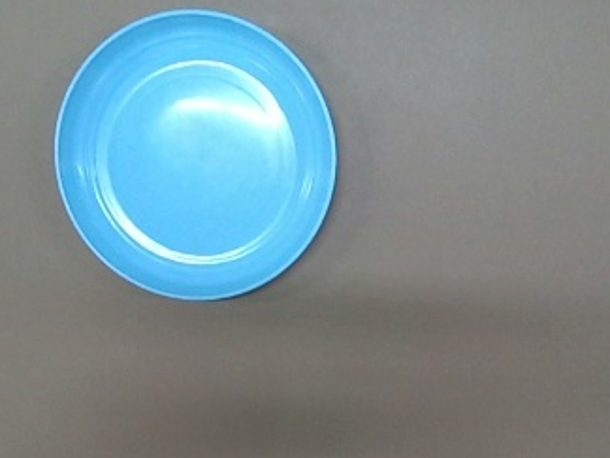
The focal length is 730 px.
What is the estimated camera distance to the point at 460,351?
54.3 centimetres

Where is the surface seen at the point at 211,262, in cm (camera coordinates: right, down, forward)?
(-6.8, 2.6, 53.6)

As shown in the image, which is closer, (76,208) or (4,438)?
(76,208)

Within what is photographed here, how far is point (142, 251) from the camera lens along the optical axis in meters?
0.534

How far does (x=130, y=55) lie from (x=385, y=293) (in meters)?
0.247

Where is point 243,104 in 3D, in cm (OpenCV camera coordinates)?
(-4.4, -8.6, 53.0)

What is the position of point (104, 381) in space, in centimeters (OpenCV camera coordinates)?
(-15.6, 11.8, 55.4)

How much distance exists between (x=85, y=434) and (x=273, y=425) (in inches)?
5.88

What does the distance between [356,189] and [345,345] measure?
0.382ft

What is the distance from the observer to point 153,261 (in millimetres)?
533

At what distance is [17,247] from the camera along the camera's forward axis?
549 mm

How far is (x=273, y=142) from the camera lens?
0.531 m

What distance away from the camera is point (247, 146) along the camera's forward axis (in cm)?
53.3

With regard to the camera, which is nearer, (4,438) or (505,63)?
(505,63)

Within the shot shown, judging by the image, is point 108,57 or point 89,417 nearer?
point 108,57

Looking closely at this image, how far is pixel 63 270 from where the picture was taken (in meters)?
0.549

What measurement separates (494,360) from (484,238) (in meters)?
0.093

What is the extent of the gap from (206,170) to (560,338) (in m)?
0.289

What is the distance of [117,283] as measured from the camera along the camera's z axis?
547mm

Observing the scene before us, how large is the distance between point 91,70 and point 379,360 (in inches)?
11.51

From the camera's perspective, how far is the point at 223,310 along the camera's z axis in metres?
0.546
